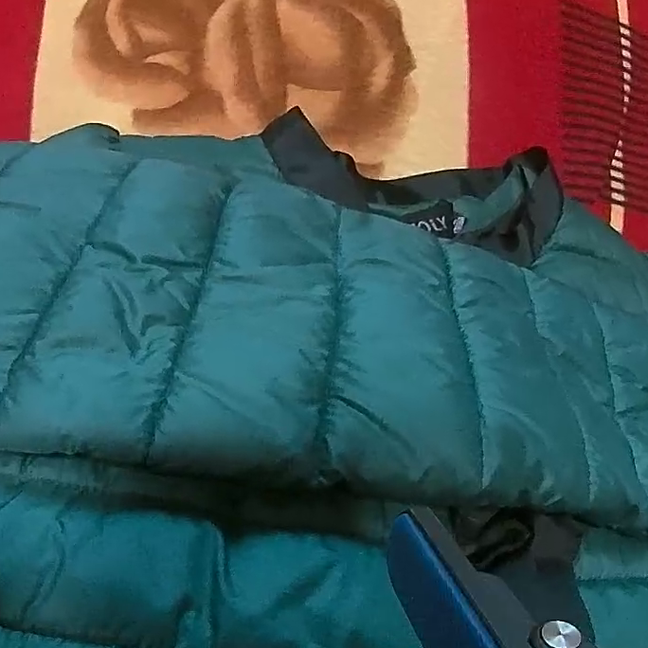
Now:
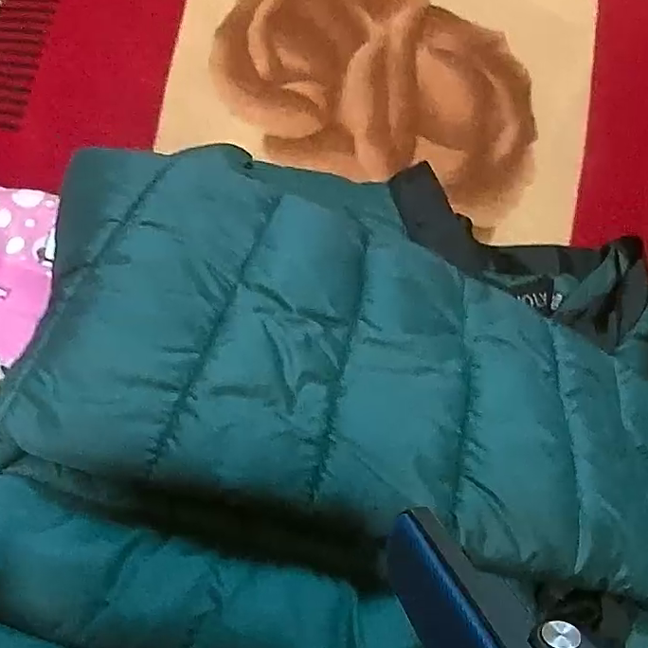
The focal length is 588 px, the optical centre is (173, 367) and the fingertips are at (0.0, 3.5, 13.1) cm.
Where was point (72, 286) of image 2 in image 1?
out of view
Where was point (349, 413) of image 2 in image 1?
[199, 350]
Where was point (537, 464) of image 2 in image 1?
[424, 378]
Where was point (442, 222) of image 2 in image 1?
[321, 162]
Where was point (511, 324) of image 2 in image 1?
[390, 245]
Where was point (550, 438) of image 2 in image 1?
[438, 350]
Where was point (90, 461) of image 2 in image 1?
out of view
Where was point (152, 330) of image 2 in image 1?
out of view
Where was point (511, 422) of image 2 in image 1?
[389, 338]
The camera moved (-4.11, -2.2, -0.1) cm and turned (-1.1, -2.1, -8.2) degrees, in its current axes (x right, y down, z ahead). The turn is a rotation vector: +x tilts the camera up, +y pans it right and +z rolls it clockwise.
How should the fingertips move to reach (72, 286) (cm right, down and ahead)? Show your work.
Match in image 1: out of view, so can't triangulate
Estimated depth ≈ 19.9 cm
Right of the camera = (x − centre x) × depth / focal length = (72 − 173) × 19.9 / 588 = -3.4 cm
Down from the camera = (y − centre y) × depth / focal length = (286 − 367) × 19.9 / 588 = -2.7 cm
From the fingertips = (right, down, depth) − fingertips = (-3.4, -2.7, 19.9) − (0.0, 3.5, 13.1) = (-3.4, -6.2, 6.8) cm
Is that point where the fingertips would close? no
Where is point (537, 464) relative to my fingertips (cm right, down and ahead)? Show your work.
Match in image 1: (424, 378)
Lens distortion: too large to triangulate
Estimated depth ≈ 17.4 cm
Right of the camera ≈ 12.6 cm
Down from the camera ≈ 3.4 cm
From the fingertips = (right, down, depth) − fingertips = (12.6, 3.4, 17.4) − (0.0, 3.5, 13.1) = (12.6, -0.1, 4.3) cm
Is that point where the fingertips would close? no
